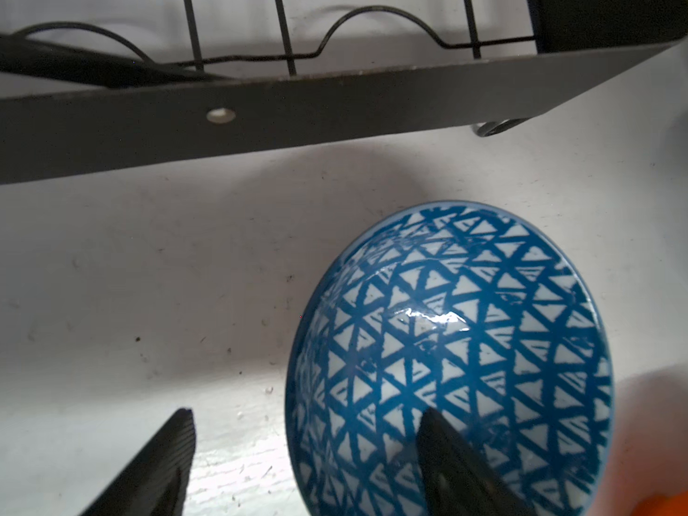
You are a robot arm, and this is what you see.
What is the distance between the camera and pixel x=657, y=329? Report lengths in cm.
Somewhere near 21.3 cm.
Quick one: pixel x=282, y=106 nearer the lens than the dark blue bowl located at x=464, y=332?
Yes.
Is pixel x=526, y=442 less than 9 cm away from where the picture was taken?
No.
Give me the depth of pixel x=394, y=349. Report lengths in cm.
It's about 15.4 cm away.
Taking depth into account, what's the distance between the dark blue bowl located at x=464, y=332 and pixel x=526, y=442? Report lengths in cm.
That's roughly 4.3 cm.
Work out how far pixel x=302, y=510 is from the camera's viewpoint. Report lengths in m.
Maybe 0.151 m.
